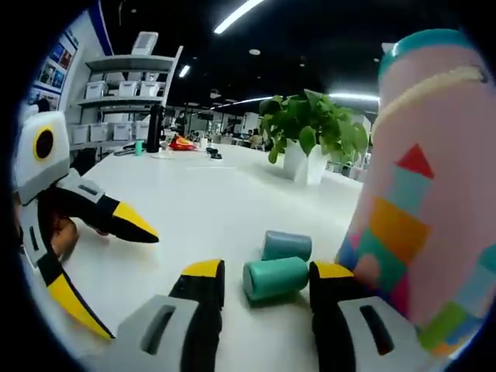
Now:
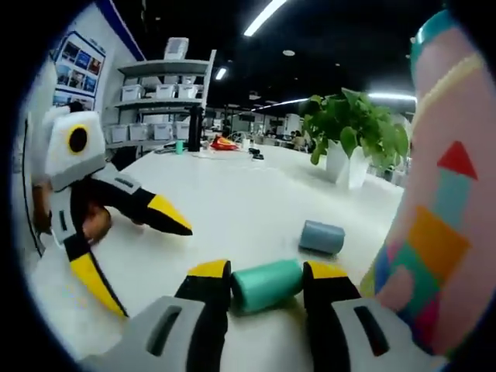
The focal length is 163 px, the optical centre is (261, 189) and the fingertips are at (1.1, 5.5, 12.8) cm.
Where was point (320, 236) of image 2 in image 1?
[285, 245]
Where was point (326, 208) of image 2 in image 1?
[286, 204]
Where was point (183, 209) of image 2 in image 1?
[146, 215]
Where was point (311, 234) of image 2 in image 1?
[275, 243]
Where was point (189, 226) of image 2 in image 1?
[155, 233]
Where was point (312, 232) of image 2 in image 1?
[276, 241]
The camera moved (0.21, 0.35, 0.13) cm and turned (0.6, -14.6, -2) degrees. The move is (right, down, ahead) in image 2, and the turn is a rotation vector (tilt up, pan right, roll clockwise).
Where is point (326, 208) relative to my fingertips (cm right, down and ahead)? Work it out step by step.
Same point in image 1: (286, 204)
Lens distortion: small
Corrected for the turn = (286, 204) rotated by (-0.6, 14.6, 2) degrees = (331, 209)
Disparity in x = 331 - 326 = 5 px, too small to triangulate
Depth by eye ≈ 27.9 cm
Right of the camera ≈ 11.9 cm
Down from the camera ≈ 3.4 cm
From the fingertips = (right, down, depth) - fingertips = (11.9, 3.4, 27.9) - (1.1, 5.5, 12.8) = (10.8, -2.1, 15.1) cm
If I closed now, would that point be between the fingertips? no
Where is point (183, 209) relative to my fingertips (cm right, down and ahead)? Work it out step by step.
Same point in image 1: (146, 215)
Lens distortion: too large to triangulate
Depth by eye ≈ 20.8 cm
Right of the camera ≈ -10.9 cm
Down from the camera ≈ 2.8 cm
From the fingertips = (right, down, depth) - fingertips = (-10.9, 2.8, 20.8) - (1.1, 5.5, 12.8) = (-12.0, -2.7, 8.0) cm
If I closed now, would that point be between the fingertips? no
